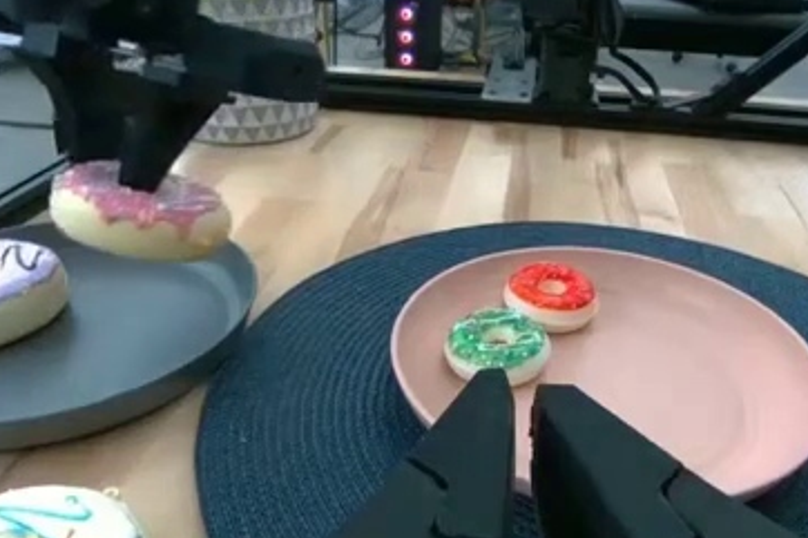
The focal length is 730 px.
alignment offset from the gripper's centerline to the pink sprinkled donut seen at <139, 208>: 17 centimetres left; 3 centimetres down.
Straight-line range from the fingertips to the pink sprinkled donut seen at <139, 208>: 30 centimetres.
